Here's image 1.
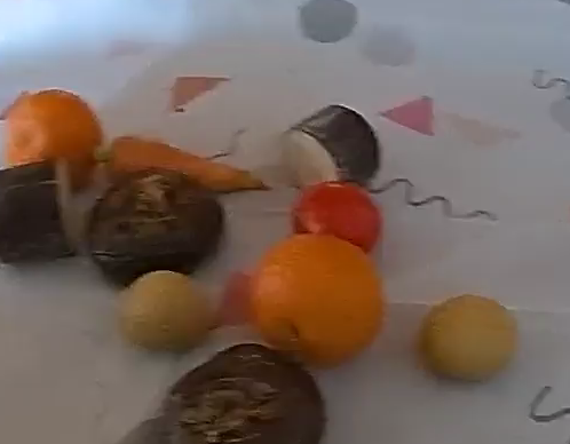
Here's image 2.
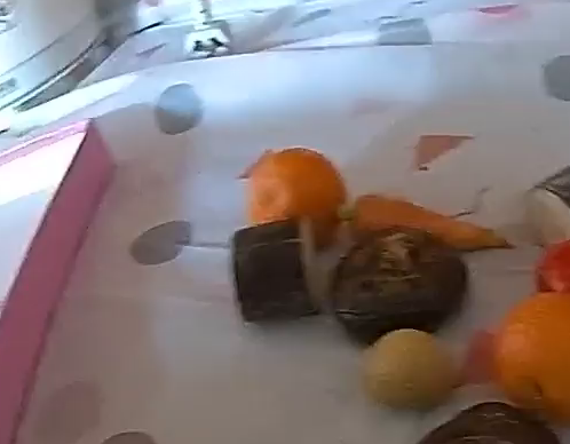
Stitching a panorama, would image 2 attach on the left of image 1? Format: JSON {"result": "yes"}
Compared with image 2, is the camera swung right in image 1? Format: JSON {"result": "yes"}
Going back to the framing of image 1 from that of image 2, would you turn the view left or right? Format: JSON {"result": "right"}
